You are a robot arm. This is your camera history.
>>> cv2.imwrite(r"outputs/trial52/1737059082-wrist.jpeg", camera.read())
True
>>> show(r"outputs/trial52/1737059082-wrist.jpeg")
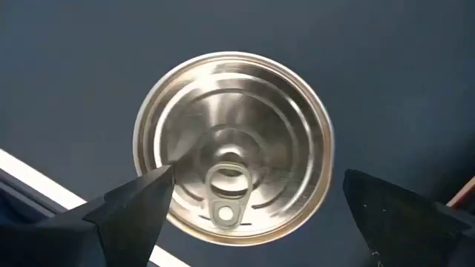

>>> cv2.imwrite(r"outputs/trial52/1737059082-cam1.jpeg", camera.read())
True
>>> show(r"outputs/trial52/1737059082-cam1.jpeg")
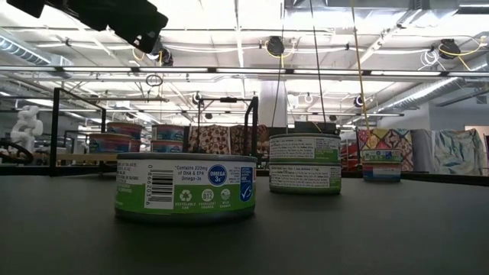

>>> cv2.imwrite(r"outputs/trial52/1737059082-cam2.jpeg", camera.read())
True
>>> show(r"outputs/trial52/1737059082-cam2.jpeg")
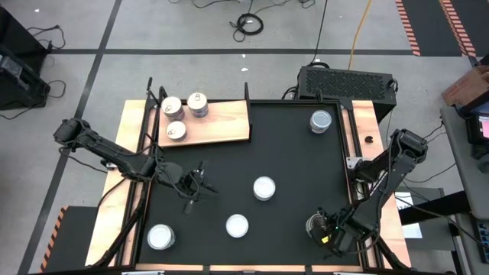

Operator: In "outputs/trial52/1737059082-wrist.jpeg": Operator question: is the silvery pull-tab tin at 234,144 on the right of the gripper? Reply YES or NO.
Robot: NO
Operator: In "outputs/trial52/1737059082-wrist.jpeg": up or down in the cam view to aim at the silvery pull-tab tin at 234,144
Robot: Up
